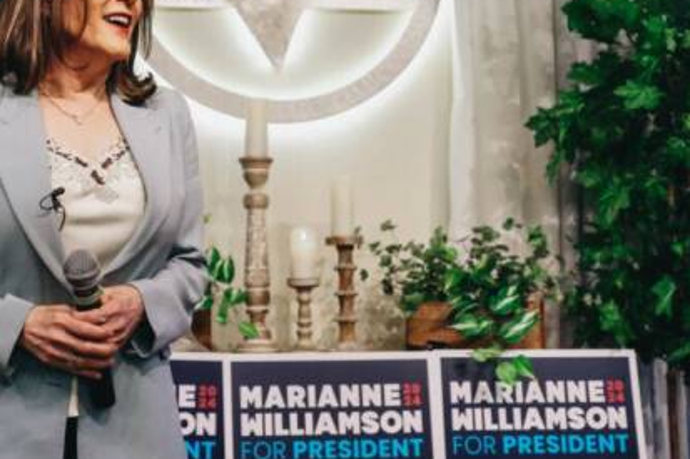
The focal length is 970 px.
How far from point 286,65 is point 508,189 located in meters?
0.81

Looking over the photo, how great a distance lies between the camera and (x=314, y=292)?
3.04 meters

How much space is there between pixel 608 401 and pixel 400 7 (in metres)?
1.39

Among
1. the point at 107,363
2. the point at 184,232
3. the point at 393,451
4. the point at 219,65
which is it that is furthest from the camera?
the point at 219,65

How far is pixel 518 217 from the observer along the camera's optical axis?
10.00 feet

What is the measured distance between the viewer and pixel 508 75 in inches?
120

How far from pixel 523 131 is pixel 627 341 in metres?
0.75

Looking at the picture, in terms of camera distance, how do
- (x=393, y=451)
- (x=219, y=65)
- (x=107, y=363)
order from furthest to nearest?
(x=219, y=65) > (x=393, y=451) > (x=107, y=363)

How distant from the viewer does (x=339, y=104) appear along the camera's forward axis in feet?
10.1

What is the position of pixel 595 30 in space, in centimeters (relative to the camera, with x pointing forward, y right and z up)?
(268, 69, 55)

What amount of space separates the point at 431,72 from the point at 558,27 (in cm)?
43

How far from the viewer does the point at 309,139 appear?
10.2 ft

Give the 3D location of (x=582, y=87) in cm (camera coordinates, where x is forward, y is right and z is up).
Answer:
(312, 76, 46)

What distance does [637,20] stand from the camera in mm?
2595

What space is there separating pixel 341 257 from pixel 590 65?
879mm

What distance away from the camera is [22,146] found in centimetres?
111

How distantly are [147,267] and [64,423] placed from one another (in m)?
0.22

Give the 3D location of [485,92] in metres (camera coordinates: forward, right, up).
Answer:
(3.05, 0.44, 0.43)

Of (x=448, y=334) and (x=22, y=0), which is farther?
(x=448, y=334)

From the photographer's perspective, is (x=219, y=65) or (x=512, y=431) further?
(x=219, y=65)

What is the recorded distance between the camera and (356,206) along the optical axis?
3.13m

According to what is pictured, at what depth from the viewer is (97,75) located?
1246 mm
